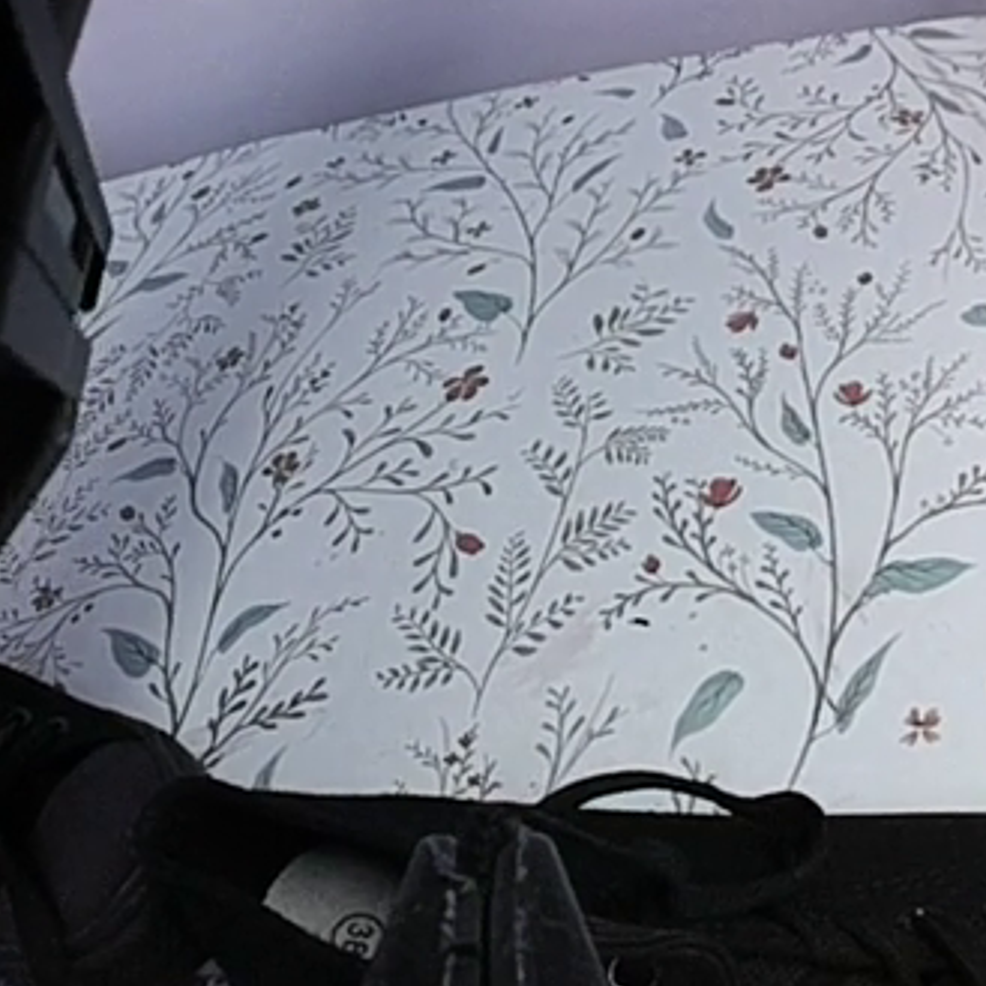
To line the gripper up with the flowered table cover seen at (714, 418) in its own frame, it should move 7.4 cm to the right and 7.0 cm down.
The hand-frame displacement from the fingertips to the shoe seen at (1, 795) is 12.6 cm to the left, 11.4 cm down and 9.6 cm forward.
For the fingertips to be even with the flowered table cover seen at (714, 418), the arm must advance 22.4 cm.
